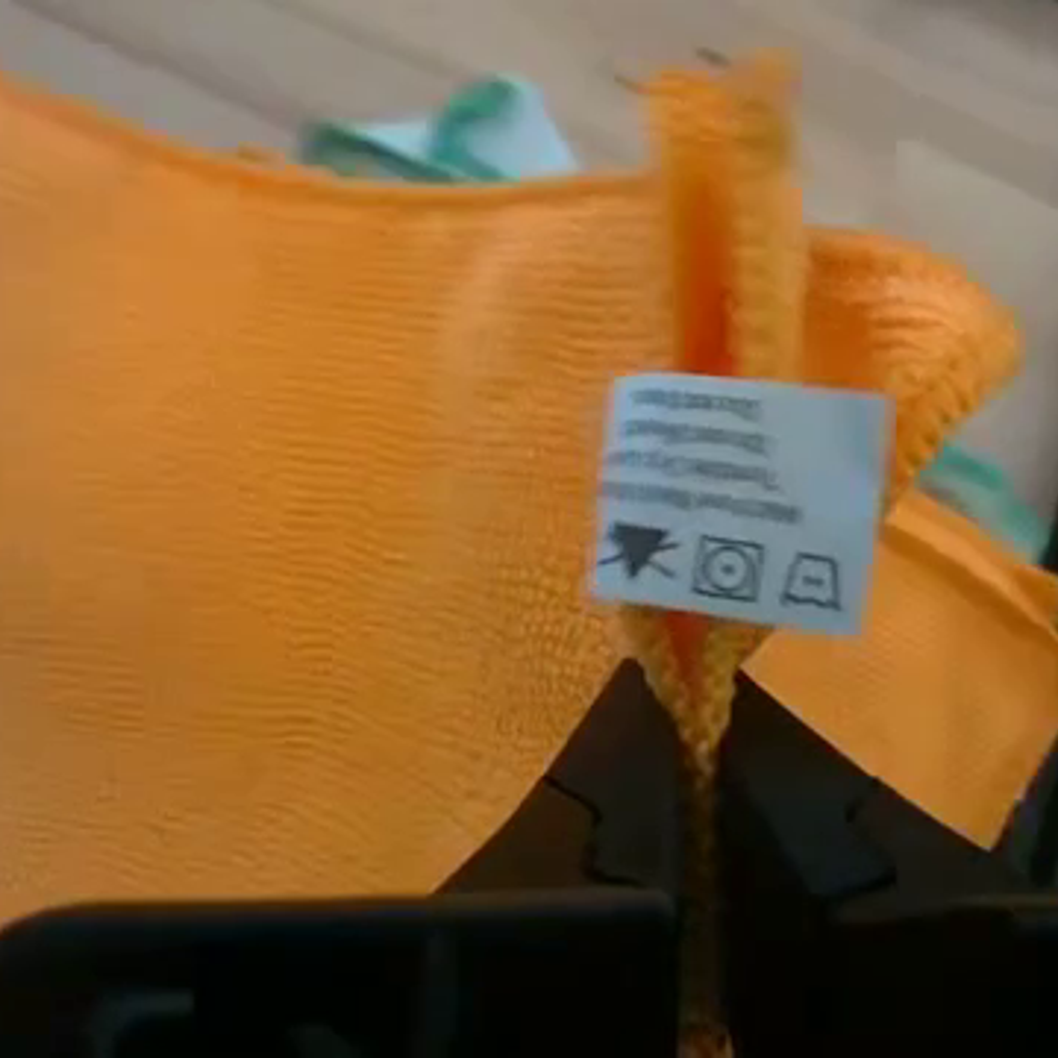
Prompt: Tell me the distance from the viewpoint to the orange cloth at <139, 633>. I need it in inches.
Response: 6.8

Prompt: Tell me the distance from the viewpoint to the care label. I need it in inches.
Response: 3.2

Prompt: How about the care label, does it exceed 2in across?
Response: no

